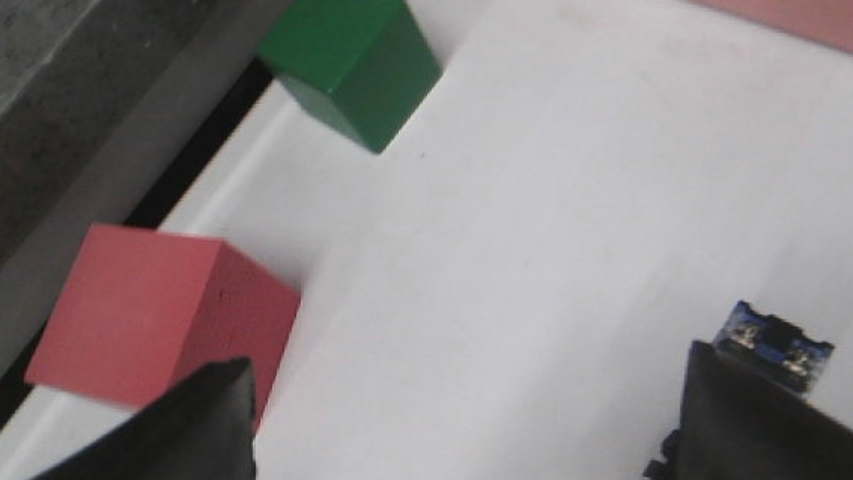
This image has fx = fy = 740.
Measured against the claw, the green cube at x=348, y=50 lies left.
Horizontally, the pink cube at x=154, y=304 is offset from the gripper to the left.
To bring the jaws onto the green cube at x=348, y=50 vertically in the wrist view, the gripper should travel four centimetres up.
